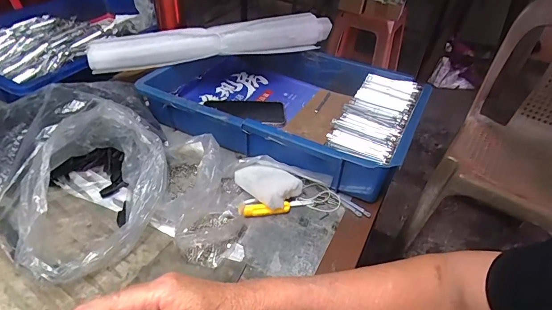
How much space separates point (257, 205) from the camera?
472mm

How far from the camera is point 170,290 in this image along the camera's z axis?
26.0 cm

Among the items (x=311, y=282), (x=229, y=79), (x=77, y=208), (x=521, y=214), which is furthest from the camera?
(x=521, y=214)

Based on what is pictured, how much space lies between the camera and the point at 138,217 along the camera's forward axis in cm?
42.2

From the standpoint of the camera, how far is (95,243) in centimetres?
43.1

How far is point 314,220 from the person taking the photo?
0.475m

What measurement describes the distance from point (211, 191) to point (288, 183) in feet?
0.344

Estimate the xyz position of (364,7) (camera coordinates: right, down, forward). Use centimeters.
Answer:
(37.3, -62.0, 150.4)

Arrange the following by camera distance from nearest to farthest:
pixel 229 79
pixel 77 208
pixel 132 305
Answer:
pixel 132 305 → pixel 77 208 → pixel 229 79

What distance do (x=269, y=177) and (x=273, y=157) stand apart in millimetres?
34

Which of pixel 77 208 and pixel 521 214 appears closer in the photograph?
pixel 77 208

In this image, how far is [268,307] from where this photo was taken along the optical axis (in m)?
0.284

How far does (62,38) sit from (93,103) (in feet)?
0.855

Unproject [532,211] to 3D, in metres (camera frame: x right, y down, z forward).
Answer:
(0.589, 0.131, 0.825)

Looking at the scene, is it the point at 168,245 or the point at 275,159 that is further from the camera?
the point at 275,159

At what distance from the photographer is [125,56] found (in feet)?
1.897

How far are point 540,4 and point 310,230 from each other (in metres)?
0.760

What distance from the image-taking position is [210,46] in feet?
2.032

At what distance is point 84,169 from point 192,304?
35.5 cm

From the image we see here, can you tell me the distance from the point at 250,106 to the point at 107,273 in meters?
0.365

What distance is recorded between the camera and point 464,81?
1.749m

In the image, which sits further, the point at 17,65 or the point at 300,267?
the point at 17,65

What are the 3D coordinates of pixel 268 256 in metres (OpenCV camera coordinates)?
(-0.009, 0.122, 0.429)
